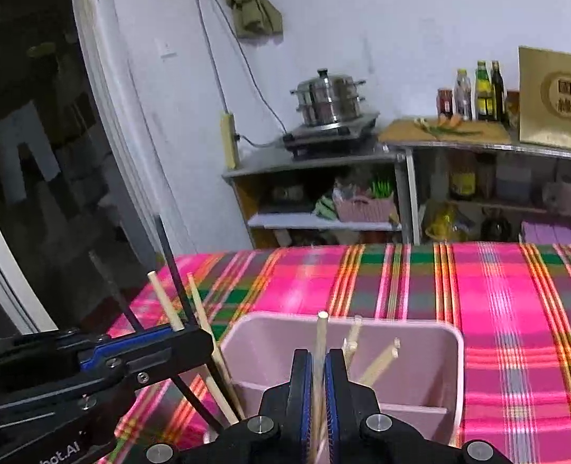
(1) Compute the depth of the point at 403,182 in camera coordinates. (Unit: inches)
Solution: The point at 403,182 sits about 40.9 inches away.
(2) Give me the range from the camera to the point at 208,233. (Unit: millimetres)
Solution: Somewhere near 1318 millimetres.
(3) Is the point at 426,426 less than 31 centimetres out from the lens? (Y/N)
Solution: Y
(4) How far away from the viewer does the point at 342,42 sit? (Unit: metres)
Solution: 1.297 metres, roughly.
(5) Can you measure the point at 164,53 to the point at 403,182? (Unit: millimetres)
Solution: ~999 millimetres
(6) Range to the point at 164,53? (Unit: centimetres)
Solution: Approximately 103.6 centimetres.
